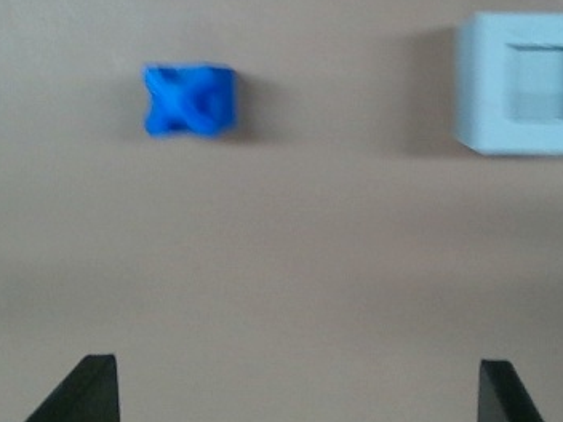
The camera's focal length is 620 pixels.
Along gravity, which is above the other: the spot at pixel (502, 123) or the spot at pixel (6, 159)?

spot at pixel (502, 123)

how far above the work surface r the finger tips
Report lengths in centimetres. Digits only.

32.7

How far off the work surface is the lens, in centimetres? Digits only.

47.6

